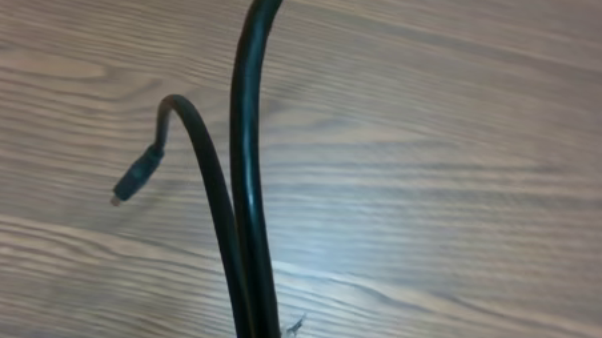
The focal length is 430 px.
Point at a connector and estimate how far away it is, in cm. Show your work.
Position in the image: (143, 167)
Edges: (114, 204), (160, 147)
Size in pixels = sqrt((160 - 114)**2 + (204 - 147)**2) = 73 px
Real size ~ 5.2 cm
Depth = focal length * real size / size in pixels = 430 * 5.2 / 73 = 30.6 cm
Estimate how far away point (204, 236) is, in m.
0.311
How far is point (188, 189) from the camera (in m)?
0.315
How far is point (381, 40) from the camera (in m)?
0.355
